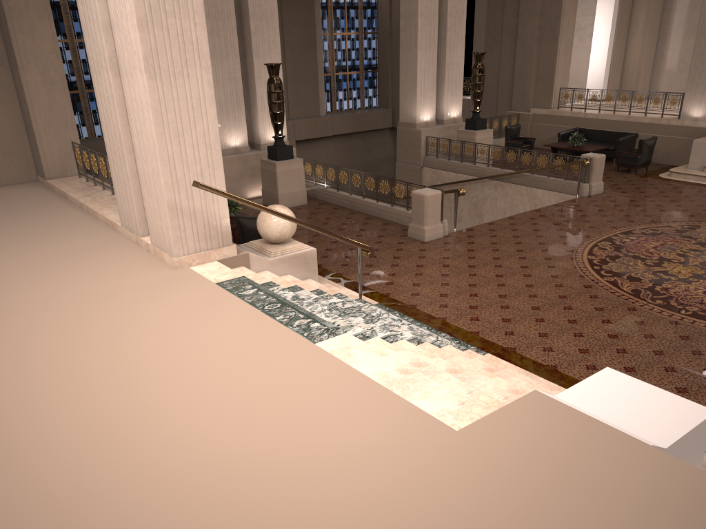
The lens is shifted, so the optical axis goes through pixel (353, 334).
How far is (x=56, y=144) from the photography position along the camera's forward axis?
10612 millimetres

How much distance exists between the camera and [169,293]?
5.96m

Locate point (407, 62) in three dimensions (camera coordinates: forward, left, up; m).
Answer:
(15.92, -1.44, 7.13)

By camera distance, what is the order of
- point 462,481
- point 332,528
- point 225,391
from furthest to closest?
point 225,391 → point 462,481 → point 332,528

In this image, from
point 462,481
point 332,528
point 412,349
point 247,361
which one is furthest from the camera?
point 412,349

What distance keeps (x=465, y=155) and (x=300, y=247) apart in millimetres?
9196

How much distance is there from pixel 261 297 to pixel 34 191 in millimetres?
6926

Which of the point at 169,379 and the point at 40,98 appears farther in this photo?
the point at 40,98

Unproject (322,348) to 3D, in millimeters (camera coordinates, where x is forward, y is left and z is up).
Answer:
(4797, 242, -116)

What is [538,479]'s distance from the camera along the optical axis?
332 cm

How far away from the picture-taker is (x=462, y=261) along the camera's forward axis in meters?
9.47

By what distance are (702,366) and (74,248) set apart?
7.24m

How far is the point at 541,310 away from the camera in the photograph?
769 centimetres

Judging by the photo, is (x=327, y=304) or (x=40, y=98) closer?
(x=327, y=304)

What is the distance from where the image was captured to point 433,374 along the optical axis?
4.66 metres

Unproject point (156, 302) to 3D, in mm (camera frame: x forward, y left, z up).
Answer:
(5775, 1871, 306)

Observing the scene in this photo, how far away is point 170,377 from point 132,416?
1.71 feet

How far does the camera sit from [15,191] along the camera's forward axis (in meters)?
10.5

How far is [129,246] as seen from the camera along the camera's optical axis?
7.39 metres

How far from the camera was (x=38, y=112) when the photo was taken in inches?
405

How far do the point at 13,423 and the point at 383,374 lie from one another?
2.49 m

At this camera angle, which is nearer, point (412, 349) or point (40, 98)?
point (412, 349)

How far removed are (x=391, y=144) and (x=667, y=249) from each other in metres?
16.9
